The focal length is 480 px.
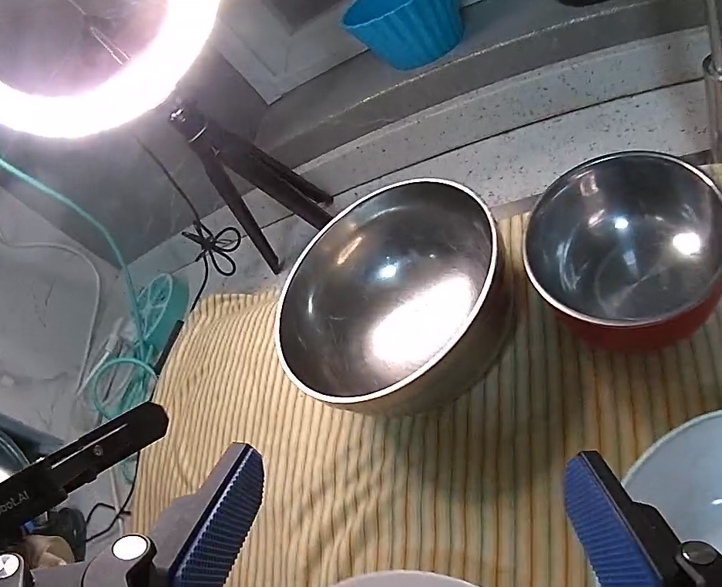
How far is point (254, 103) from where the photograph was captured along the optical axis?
538mm

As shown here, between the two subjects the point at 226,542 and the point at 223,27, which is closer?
the point at 226,542

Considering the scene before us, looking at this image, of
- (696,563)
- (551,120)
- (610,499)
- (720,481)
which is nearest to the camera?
(696,563)

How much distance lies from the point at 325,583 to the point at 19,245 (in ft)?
2.064

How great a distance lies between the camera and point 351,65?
0.485 metres

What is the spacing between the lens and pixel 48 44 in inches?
12.33

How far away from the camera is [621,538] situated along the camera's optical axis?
70 mm

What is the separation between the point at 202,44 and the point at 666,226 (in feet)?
1.062

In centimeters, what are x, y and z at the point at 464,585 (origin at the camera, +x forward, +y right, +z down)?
(18.8, 4.6, 13.5)

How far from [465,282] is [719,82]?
0.196m

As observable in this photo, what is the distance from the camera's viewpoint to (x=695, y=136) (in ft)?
0.954

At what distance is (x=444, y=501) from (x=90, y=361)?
0.601 m

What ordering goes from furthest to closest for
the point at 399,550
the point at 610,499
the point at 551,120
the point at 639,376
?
the point at 551,120, the point at 399,550, the point at 639,376, the point at 610,499

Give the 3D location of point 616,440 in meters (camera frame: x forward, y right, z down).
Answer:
(0.201, 0.124, 0.071)

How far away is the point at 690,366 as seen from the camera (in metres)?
0.196

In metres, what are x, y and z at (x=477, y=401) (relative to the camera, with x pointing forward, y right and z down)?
(0.260, 0.066, 0.061)

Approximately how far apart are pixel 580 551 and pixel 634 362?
0.100m

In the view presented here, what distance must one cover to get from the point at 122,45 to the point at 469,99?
293mm

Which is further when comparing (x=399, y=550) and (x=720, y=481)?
(x=399, y=550)

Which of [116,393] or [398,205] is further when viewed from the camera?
[116,393]

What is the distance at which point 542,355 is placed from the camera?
0.250 m

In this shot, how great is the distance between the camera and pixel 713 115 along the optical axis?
0.719ft

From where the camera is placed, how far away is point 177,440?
41.2 centimetres
